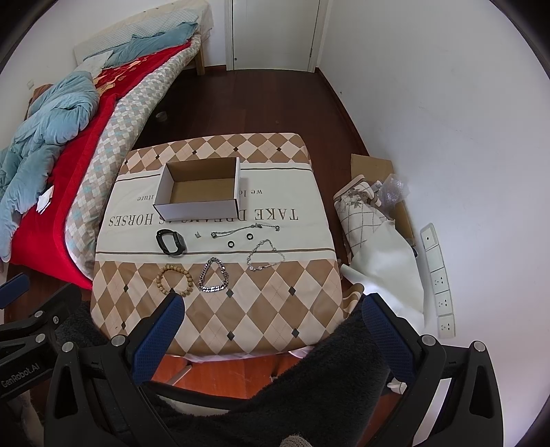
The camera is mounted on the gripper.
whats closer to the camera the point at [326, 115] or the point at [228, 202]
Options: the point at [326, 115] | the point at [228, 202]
the point at [228, 202]
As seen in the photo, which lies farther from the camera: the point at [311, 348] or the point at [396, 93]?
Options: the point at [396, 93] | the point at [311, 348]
the point at [396, 93]
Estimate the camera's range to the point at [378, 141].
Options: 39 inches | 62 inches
39 inches
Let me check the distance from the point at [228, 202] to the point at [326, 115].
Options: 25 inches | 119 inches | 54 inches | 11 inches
54 inches
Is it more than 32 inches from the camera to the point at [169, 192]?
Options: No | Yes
No
